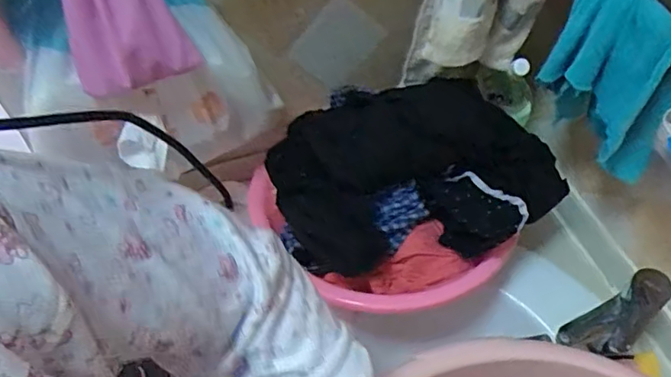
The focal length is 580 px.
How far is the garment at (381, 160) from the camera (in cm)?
68.1
